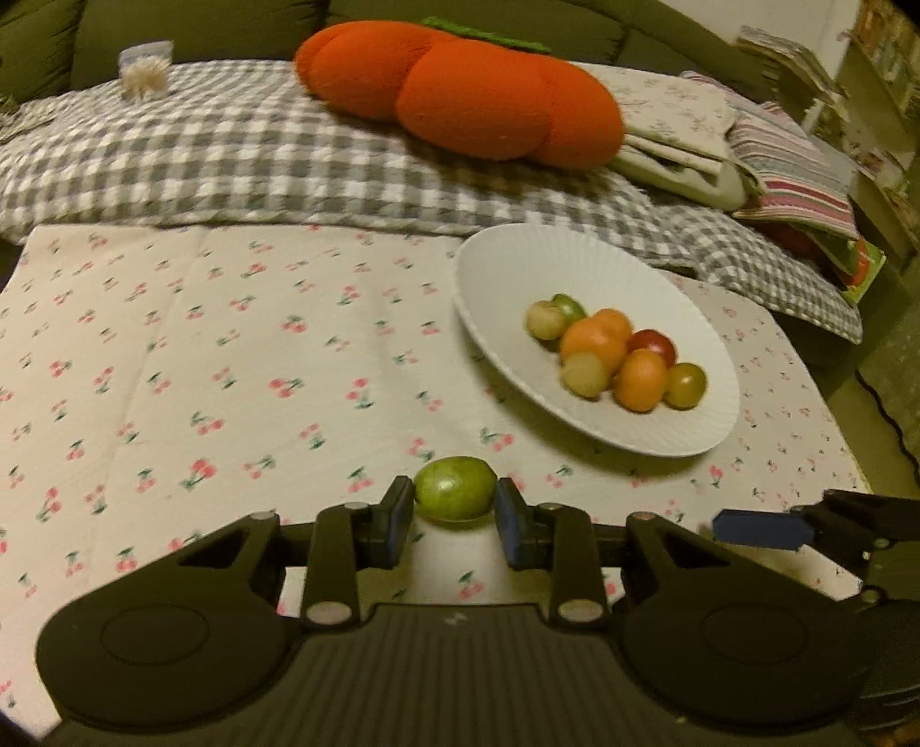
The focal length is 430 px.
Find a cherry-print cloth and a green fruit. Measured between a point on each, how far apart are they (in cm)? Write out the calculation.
Cherry-print cloth: at (229, 374), depth: about 21.1 cm
Green fruit: at (455, 489), depth: about 14.7 cm
Gap in the image plane: about 13.0 cm
Depth gap = 21.1 - 14.7 = 6.4 cm
Straight-line distance = sqrt(gap in the image plane^2 + depth gap^2) = sqrt(13.0^2 + 6.4^2) = 14.5 cm
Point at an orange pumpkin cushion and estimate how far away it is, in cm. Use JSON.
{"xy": [466, 97], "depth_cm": 28.2}
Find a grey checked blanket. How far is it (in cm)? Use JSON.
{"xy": [229, 154], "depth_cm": 27.7}
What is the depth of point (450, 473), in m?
0.150
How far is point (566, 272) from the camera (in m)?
0.321
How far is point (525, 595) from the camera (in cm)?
17.4
